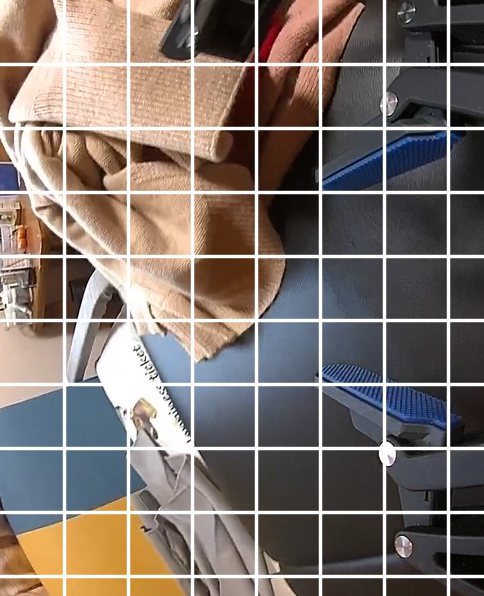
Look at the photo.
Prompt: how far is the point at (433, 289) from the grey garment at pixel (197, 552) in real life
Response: Around 791 mm, point to point.

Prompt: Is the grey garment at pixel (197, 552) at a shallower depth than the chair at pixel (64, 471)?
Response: Yes

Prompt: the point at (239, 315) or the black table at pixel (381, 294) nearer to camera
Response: Closer: the black table at pixel (381, 294)

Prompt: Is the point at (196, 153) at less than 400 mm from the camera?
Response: Yes

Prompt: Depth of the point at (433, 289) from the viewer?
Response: The depth is 208 mm.

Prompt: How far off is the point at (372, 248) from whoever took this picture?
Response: The point at (372, 248) sits about 237 mm away.

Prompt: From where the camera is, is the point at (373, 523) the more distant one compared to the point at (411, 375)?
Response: Yes

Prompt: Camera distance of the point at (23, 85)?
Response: It's 222 mm away.

